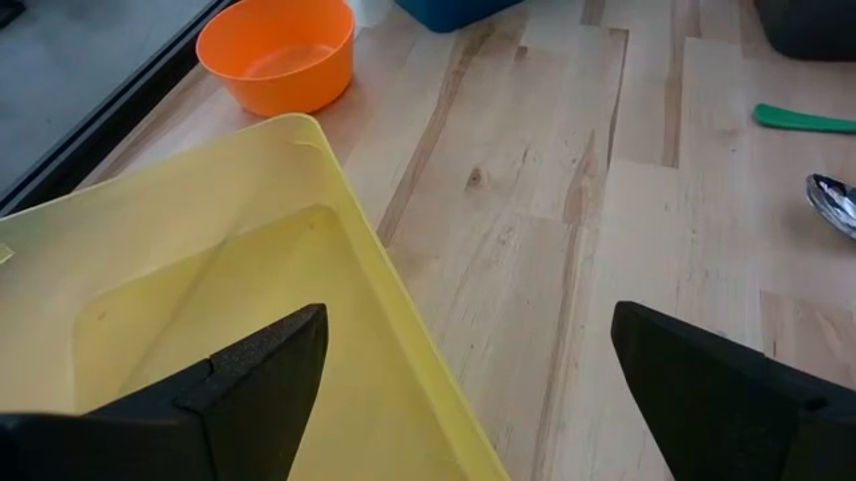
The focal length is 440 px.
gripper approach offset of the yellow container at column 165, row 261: 15.0 cm
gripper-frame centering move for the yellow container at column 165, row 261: 17.6 cm to the left, 4.5 cm down
